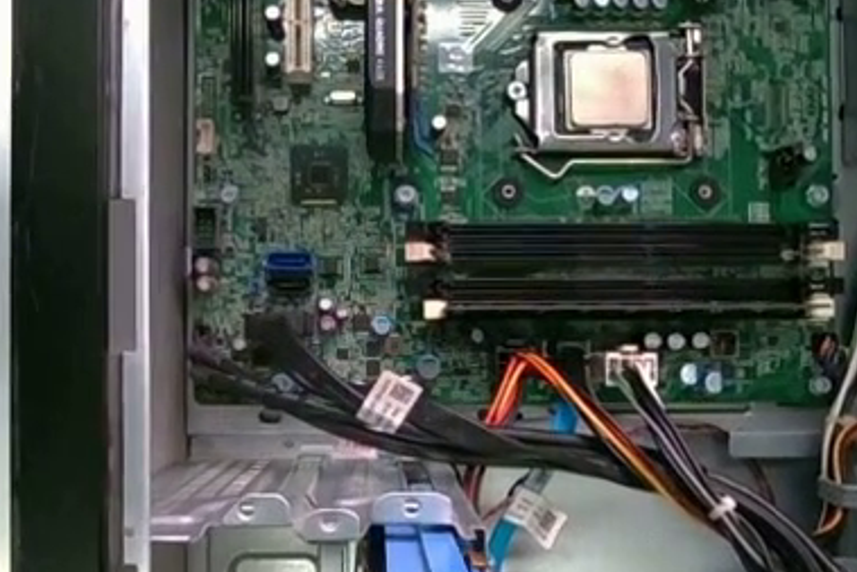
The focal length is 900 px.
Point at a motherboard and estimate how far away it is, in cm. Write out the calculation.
Position in the image: (509, 53)
Edge pixels: (195, 97), (828, 97)
Apparent span = 828 - 195 = 633 px
Real span: about 24.1 cm
Depth = focal length * real span / apparent span = 900 * 24.1 / 633 = 34.3 cm
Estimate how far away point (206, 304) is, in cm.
33.5
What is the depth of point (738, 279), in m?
0.33
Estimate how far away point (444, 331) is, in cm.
33.5
